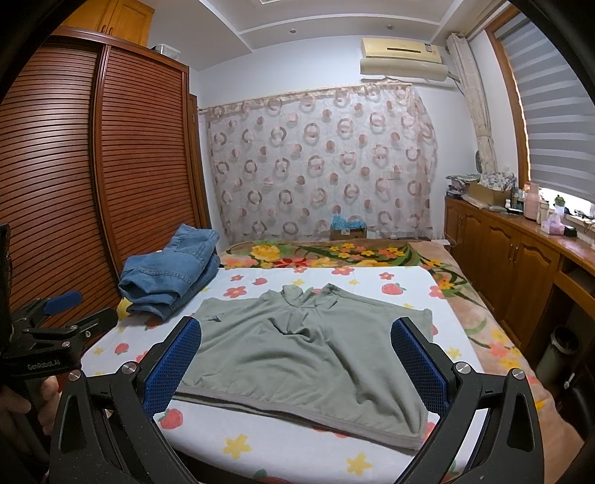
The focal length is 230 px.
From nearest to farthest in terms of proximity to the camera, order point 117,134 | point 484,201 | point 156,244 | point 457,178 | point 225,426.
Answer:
point 225,426 < point 117,134 < point 156,244 < point 484,201 < point 457,178

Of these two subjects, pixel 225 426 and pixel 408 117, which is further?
pixel 408 117

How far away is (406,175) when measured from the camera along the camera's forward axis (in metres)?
1.810

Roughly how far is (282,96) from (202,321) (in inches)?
85.23

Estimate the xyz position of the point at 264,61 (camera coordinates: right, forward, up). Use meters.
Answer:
(-0.289, 1.718, 1.946)

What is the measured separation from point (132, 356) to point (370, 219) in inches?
80.19

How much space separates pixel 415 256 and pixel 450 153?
1.283m

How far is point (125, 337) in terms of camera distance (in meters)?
0.315

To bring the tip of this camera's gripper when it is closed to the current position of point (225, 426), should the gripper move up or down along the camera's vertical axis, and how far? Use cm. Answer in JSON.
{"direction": "down", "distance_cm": 12.8}

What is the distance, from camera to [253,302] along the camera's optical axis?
40.3 centimetres

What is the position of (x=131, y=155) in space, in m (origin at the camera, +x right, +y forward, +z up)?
(-0.744, 0.809, 0.467)

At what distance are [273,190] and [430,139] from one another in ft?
5.092

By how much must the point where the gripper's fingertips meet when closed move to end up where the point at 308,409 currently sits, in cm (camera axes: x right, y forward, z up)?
(1.3, 6.8, -11.4)

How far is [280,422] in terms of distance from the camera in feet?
0.607

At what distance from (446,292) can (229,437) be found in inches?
32.46

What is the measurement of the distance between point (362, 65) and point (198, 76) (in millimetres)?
1720

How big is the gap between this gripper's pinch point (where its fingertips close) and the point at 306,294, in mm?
273

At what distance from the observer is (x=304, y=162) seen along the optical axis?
199.1 centimetres

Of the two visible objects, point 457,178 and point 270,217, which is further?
point 270,217

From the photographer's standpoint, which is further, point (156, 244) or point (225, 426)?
point (156, 244)

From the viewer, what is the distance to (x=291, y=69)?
5.602 feet

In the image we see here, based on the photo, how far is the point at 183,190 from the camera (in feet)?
4.080

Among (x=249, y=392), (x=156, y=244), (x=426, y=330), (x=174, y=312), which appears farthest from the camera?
(x=156, y=244)

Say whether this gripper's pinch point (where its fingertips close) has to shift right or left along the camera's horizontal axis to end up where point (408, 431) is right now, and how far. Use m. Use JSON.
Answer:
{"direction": "right", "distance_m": 0.101}

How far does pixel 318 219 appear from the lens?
7.006ft

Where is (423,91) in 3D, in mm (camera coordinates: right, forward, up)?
(1186, 1499, 1516)

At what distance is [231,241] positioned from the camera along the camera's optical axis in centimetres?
239.4
